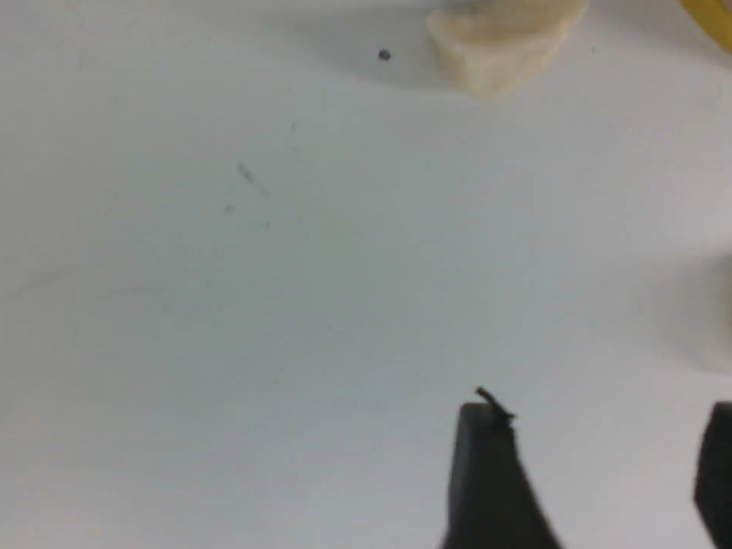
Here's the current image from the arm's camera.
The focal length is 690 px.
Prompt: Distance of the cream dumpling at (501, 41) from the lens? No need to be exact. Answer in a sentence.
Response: From the lens, the cream dumpling at (501, 41) is about 25 cm away.

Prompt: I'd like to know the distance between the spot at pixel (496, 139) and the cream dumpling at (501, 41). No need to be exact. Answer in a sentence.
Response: The 3D distance between the spot at pixel (496, 139) and the cream dumpling at (501, 41) comes to 3 cm.

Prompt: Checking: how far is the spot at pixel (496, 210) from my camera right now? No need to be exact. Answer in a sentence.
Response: In camera coordinates, the spot at pixel (496, 210) has a depth of 26 cm.

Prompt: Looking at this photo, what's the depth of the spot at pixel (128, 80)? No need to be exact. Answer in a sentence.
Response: The distance from the camera to the spot at pixel (128, 80) comes out to 23 cm.

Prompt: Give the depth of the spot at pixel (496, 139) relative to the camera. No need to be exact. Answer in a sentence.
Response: The z-distance from the camera to the spot at pixel (496, 139) is 26 cm.

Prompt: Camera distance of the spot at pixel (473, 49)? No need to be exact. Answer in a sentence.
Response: In camera coordinates, the spot at pixel (473, 49) has a depth of 25 cm.

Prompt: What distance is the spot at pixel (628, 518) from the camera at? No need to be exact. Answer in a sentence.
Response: In camera coordinates, the spot at pixel (628, 518) has a depth of 29 cm.

